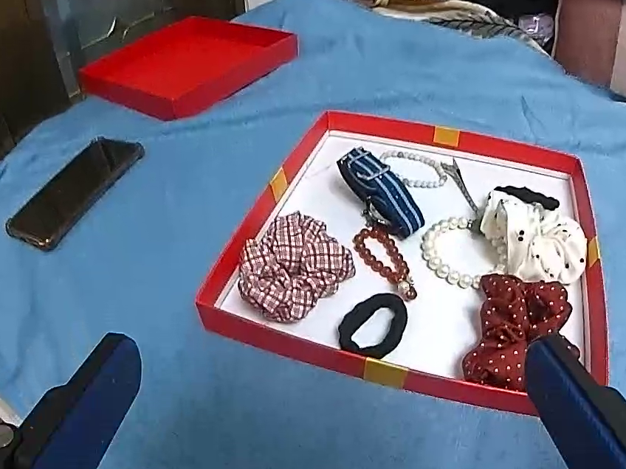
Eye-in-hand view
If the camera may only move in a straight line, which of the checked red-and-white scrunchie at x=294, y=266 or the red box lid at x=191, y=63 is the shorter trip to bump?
The checked red-and-white scrunchie

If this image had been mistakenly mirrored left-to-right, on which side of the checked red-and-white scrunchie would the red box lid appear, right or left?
Right

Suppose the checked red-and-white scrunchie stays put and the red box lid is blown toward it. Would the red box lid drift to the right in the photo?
Yes

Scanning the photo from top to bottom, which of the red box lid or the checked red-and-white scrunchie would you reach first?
The red box lid

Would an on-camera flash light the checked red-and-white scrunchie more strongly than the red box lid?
Yes

